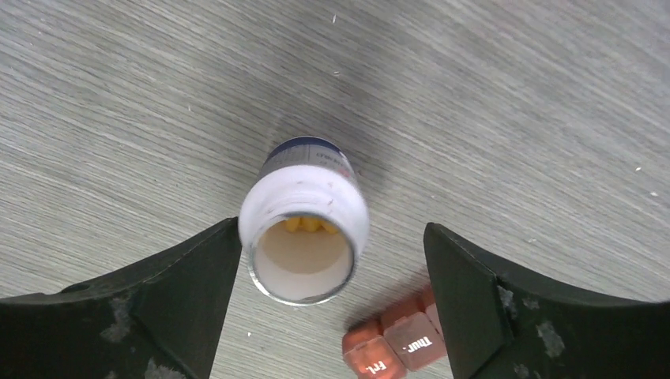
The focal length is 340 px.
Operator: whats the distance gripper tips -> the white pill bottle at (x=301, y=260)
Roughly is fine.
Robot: 33 mm
